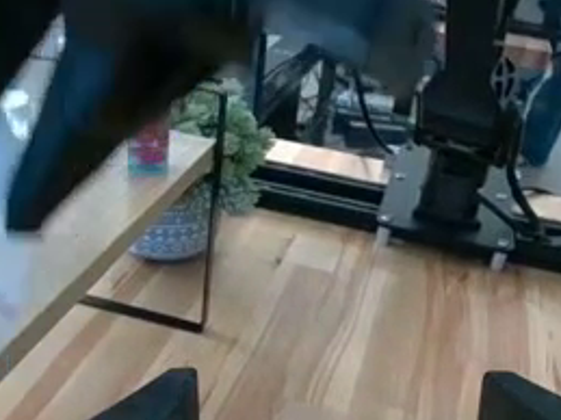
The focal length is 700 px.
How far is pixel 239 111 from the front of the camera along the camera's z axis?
557mm

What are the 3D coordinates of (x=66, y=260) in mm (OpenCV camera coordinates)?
(-92, 22, 302)

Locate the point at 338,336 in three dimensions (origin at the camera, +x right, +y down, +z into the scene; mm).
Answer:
(44, 95, 519)

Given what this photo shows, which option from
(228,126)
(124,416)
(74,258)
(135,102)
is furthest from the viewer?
(228,126)

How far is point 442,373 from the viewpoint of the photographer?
1.619 feet

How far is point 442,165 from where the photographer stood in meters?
0.644

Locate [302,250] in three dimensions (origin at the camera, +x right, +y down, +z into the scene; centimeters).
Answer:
(2.0, 3.7, 63.0)

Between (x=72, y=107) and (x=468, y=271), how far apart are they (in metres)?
0.513

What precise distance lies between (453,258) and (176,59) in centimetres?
50.0

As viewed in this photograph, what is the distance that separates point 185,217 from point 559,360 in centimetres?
30.8

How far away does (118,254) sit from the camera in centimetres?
32.7

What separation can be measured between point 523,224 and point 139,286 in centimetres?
35.9

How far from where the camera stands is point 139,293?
1.776ft

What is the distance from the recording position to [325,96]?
9.002 feet

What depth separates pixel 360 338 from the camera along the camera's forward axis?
1.702ft

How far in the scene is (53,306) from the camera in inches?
10.84

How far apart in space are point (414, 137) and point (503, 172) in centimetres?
11.4

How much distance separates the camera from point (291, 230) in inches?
26.07

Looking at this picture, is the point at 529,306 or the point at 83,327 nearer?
the point at 83,327

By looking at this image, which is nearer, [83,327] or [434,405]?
[434,405]

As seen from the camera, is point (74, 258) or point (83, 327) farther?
point (83, 327)

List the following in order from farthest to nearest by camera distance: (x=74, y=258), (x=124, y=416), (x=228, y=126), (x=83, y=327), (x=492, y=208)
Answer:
(x=492, y=208)
(x=228, y=126)
(x=83, y=327)
(x=74, y=258)
(x=124, y=416)

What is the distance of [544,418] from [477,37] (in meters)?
0.526
